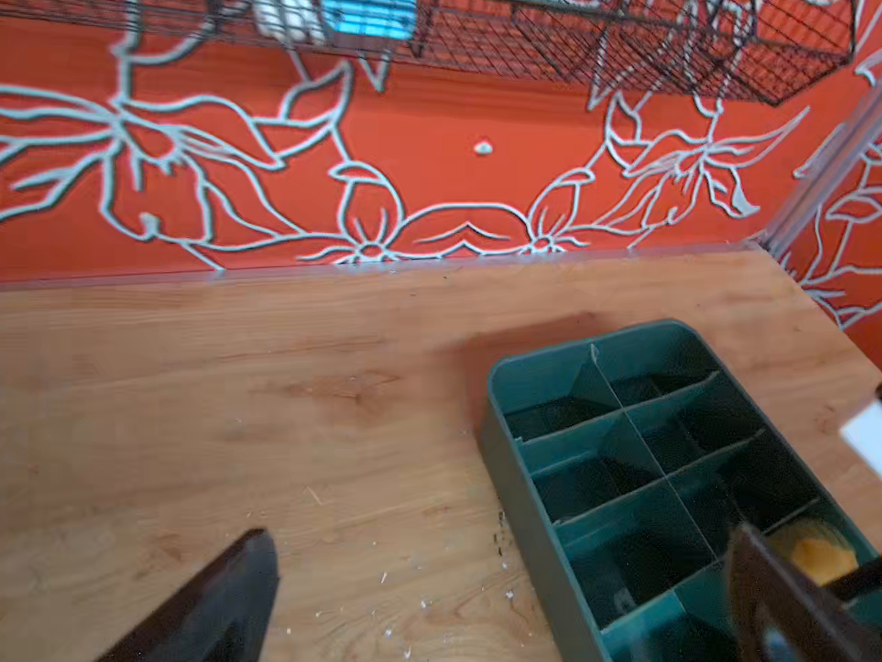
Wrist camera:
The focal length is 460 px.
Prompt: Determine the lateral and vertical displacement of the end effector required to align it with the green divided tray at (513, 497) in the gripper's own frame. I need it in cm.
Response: 1.6 cm to the right / 20.4 cm down

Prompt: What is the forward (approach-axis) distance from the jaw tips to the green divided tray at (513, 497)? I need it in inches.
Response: About 7.4 in

